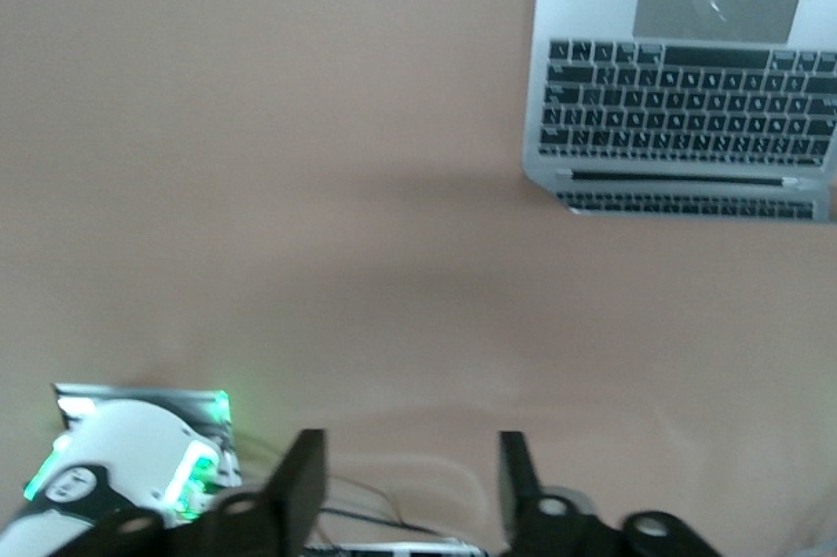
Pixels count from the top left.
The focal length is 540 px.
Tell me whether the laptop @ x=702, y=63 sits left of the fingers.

no

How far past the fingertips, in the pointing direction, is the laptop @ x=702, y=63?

roughly 12.4 inches

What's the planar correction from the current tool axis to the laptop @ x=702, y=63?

right by 9.2 inches and up by 8.0 inches

